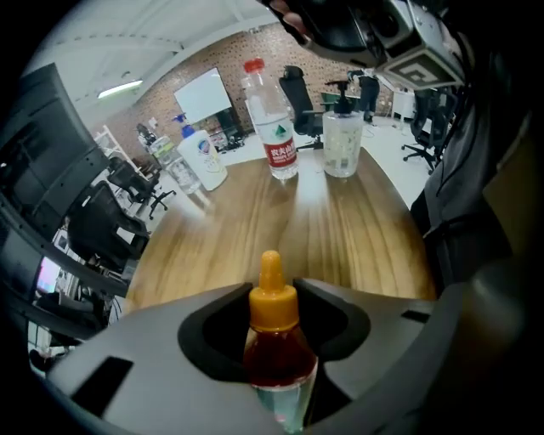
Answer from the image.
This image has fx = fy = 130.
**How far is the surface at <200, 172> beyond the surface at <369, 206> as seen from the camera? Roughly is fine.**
roughly 136 millimetres

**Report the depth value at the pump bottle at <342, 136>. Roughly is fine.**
roughly 197 millimetres

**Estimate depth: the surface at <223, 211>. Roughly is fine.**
roughly 299 millimetres

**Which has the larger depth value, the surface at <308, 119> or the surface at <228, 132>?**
the surface at <228, 132>

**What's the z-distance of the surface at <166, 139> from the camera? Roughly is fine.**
roughly 289 millimetres

